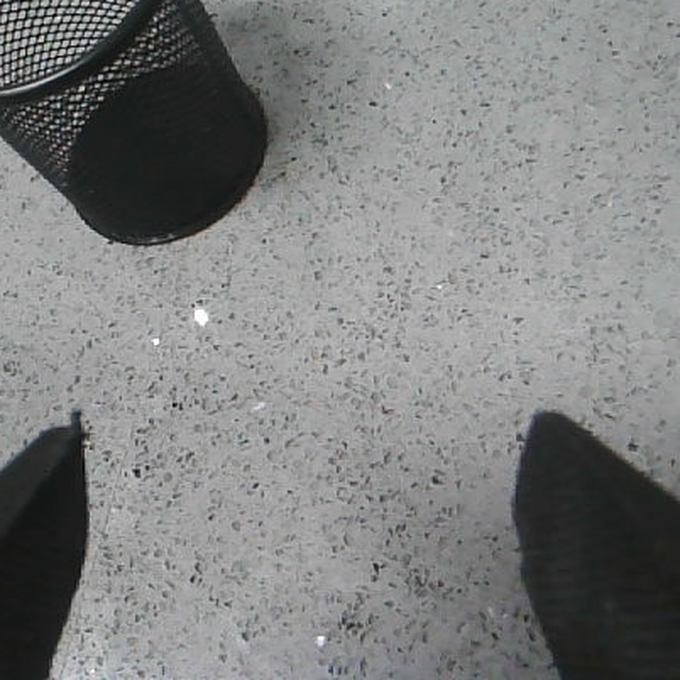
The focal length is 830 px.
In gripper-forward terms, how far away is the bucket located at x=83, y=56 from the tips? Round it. about 13cm
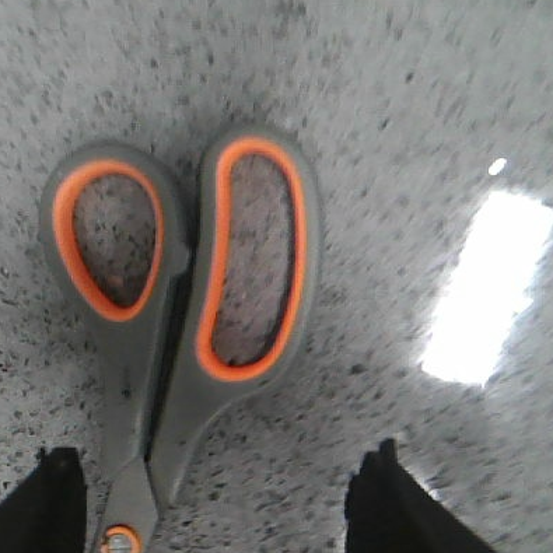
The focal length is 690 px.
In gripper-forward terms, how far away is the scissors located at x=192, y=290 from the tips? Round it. about 8cm
